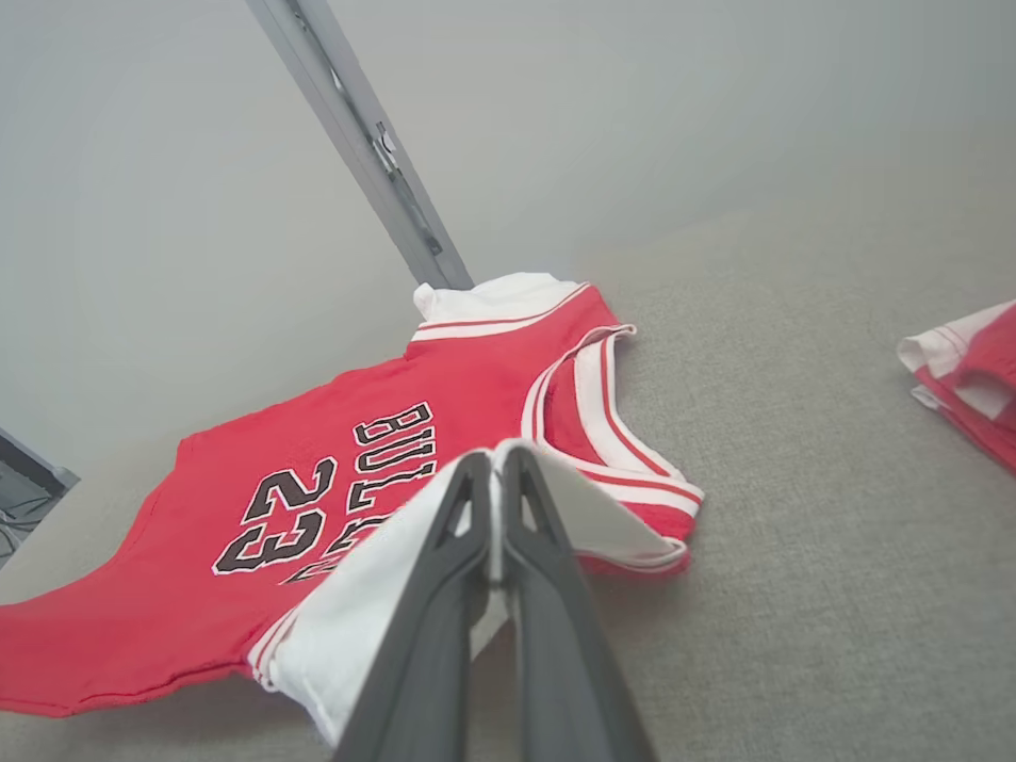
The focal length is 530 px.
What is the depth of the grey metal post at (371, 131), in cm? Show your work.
True size ~ 7.7 cm
Edge pixels: (339, 151), (390, 120)
Size in pixels = sqrt((390 - 339)**2 + (151 - 120)**2) = 60 px
Depth = focal length * true size / size in pixels = 530 * 7.7 / 60 = 68.0 cm
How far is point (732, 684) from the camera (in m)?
0.176
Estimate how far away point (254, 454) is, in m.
0.438
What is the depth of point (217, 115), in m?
0.654
